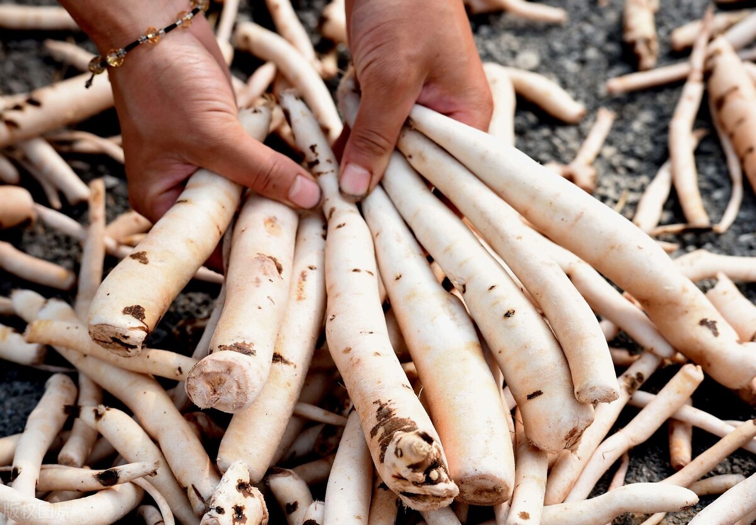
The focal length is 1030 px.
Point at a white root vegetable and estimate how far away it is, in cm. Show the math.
Position in the image: (369, 341)
Edge pixels: (290, 93), (423, 507)
Apparent span = √((423 − 290)² + (507 − 93)²) = 435 px
Physical span ≈ 21.1 cm
Depth = focal length × physical span / apparent span = 1030 × 21.1 / 435 = 50.0 cm
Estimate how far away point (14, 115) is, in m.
0.703
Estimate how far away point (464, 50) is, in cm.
59.6
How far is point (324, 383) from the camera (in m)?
0.569
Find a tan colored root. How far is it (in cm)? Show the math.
Position in the image: (288, 357)
Edge pixels: (252, 477), (320, 214)
Apparent span = √((320 − 252)² + (477 − 214)²) = 272 px
Physical span ≈ 13.8 cm
Depth = focal length × physical span / apparent span = 1030 × 13.8 / 272 = 52.3 cm
